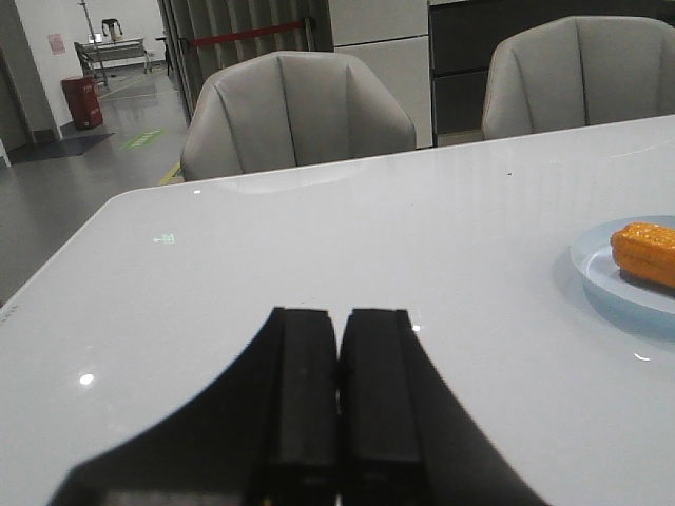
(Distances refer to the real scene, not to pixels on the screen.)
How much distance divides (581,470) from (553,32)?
0.978m

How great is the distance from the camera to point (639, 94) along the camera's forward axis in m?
1.029

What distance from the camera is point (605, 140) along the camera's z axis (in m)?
0.819

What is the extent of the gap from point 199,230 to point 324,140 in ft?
1.693

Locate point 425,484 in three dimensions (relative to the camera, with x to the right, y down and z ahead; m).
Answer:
(0.012, 0.034, 0.069)

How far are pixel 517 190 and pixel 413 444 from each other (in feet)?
2.127

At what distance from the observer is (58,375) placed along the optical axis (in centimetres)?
43.7

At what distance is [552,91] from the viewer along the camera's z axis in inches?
41.33

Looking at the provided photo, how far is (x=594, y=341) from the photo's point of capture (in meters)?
0.389

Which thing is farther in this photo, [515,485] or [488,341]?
[488,341]

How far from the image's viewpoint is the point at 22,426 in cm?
38.5

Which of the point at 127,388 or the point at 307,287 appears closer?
the point at 127,388

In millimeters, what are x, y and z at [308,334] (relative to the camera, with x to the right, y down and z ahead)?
(-6, 22, 106)

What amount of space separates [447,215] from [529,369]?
0.288m

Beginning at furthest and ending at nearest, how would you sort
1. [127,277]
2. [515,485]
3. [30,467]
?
[127,277]
[30,467]
[515,485]

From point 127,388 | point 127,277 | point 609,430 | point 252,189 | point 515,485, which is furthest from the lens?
point 252,189

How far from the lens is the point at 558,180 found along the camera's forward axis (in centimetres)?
69.1

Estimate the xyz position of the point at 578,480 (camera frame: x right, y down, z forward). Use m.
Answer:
(0.132, 0.138, 0.287)

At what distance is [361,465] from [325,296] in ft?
1.397

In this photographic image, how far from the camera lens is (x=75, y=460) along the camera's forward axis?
34.7cm

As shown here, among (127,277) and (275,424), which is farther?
(127,277)

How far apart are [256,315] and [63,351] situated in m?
0.174

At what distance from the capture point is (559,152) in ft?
2.621
